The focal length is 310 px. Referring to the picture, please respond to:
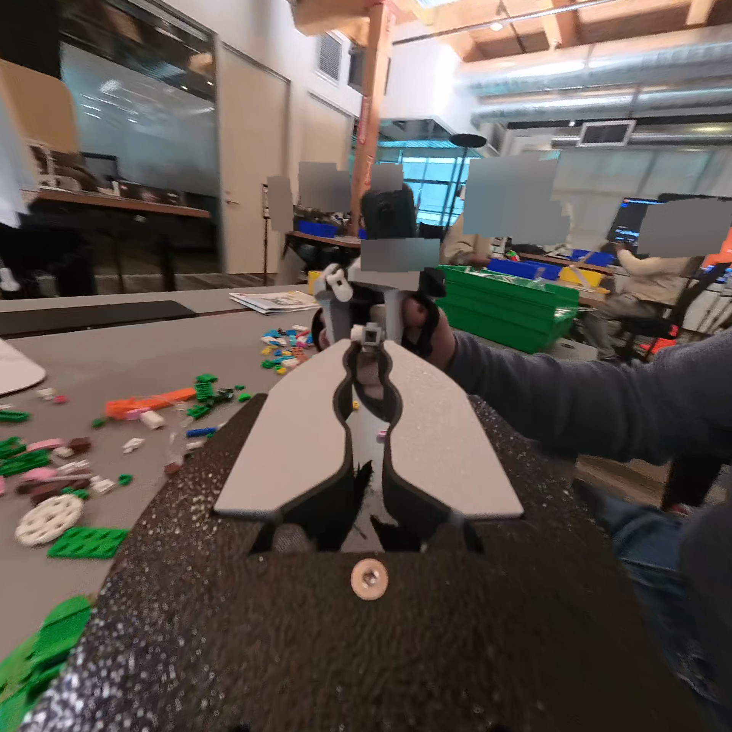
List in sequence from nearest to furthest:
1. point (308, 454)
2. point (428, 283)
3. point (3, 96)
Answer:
point (308, 454) < point (428, 283) < point (3, 96)

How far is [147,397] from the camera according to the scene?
29.6 centimetres

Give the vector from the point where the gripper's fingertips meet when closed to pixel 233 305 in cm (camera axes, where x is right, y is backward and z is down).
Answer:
(-27.2, -48.7, -11.6)

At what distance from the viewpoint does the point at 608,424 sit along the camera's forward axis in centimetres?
31.0

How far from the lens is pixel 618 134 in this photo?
4781 millimetres

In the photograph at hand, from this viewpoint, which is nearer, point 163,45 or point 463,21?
point 163,45

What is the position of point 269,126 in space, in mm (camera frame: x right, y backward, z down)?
(-1225, -3908, -3044)

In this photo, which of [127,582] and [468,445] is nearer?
[127,582]

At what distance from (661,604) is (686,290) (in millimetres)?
3333

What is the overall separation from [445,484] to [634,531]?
0.43m

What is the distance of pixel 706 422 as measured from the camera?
0.29 meters

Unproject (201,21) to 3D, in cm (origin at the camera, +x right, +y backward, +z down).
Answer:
(-161.2, -301.0, -337.2)

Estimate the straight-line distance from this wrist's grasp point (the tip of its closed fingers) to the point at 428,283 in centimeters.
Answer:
8.0

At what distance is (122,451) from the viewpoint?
24.1cm

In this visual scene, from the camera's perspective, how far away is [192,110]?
10.684ft

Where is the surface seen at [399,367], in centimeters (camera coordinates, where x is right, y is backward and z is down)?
(1.2, -10.8, 0.0)

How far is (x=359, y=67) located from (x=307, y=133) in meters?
1.24

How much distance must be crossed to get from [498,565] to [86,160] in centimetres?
311.1

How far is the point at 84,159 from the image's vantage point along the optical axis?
6.741 ft

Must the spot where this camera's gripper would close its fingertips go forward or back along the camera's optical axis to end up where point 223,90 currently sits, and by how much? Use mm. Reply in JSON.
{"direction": "forward", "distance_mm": 3248}

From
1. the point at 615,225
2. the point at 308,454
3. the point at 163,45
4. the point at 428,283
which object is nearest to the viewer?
the point at 308,454

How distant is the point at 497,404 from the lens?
298mm

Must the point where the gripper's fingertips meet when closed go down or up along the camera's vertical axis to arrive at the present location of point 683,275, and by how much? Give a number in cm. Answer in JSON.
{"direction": "up", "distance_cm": 69.3}

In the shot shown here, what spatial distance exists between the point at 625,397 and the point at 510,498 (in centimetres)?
33.9

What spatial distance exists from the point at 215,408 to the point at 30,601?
176 mm

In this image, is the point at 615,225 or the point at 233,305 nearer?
the point at 233,305

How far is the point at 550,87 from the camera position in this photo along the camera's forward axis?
12.626 ft
